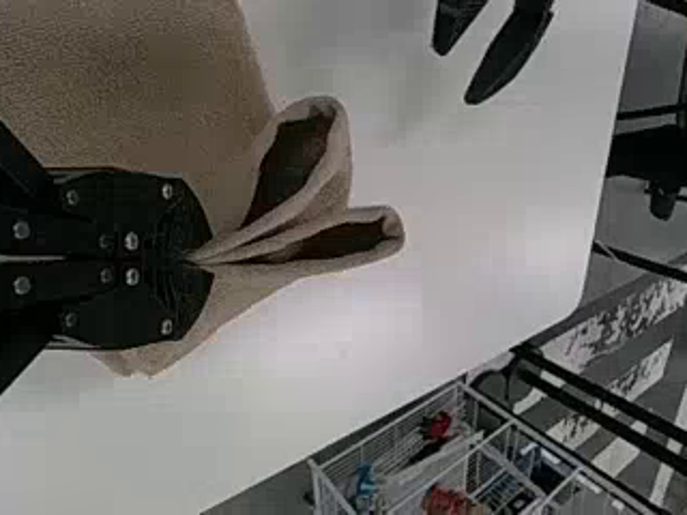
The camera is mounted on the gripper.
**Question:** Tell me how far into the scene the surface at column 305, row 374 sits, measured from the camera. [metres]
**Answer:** 0.450 m

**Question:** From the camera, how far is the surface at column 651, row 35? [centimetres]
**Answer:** 200.3 cm

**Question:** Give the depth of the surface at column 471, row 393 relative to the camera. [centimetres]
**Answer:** 180.7 cm

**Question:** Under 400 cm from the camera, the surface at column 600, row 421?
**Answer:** Yes

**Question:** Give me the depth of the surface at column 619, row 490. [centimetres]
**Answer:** 142.0 cm

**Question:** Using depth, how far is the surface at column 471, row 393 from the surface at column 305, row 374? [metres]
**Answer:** 1.520 m

